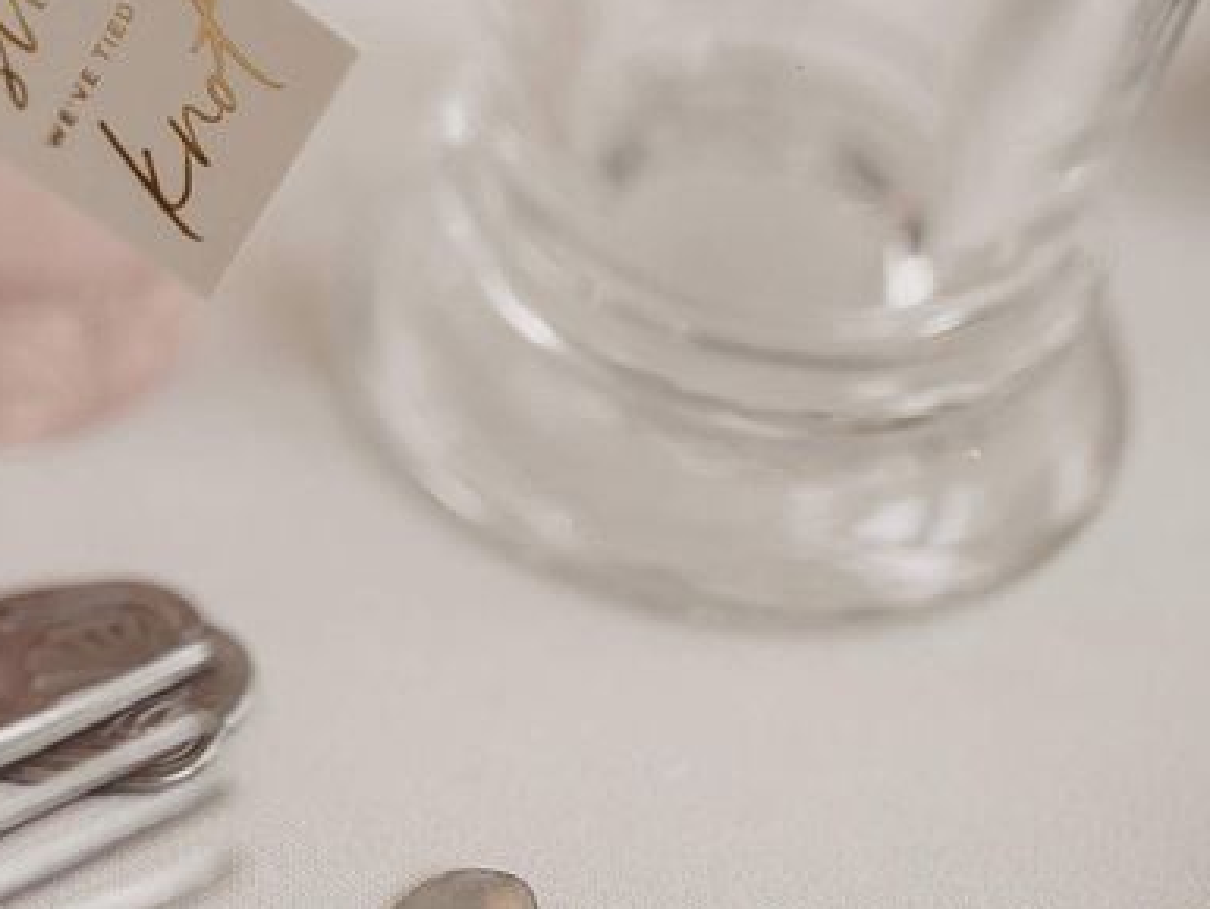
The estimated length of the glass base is 64mm.
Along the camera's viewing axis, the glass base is 364mm out.
